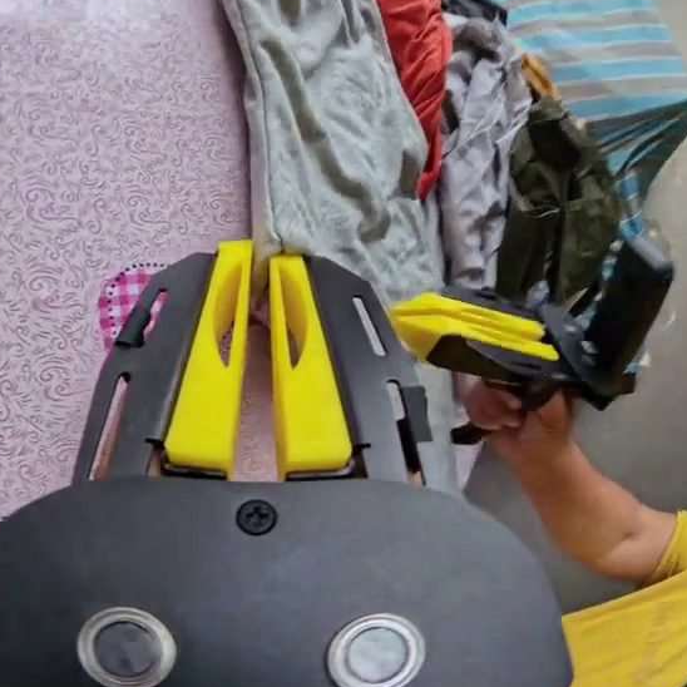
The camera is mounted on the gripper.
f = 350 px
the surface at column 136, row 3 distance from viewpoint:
11.5 centimeters.
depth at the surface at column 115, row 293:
13.9 centimeters.
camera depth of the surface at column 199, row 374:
7.7 centimeters.
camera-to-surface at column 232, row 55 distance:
18.2 centimeters.
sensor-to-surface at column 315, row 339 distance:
9.2 centimeters.
